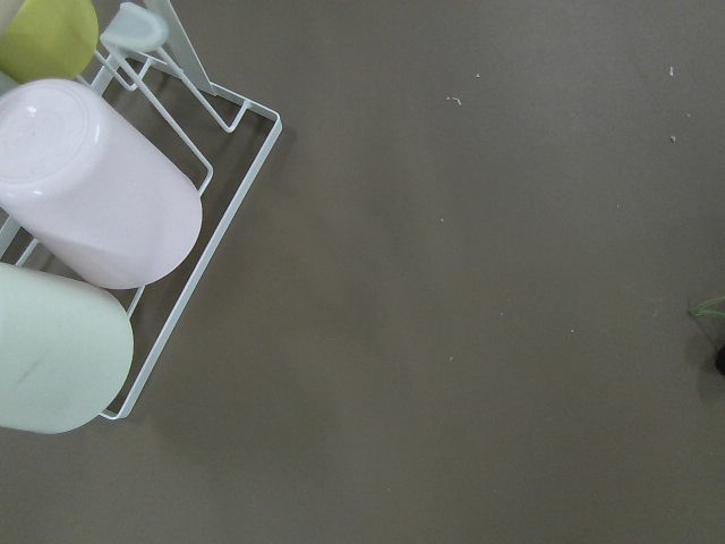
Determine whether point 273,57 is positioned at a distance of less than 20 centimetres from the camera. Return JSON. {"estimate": false}
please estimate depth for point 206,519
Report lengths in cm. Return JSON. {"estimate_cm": 32.4}
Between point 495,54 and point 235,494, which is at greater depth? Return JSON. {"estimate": "point 495,54"}
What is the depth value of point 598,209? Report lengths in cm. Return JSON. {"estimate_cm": 37.0}
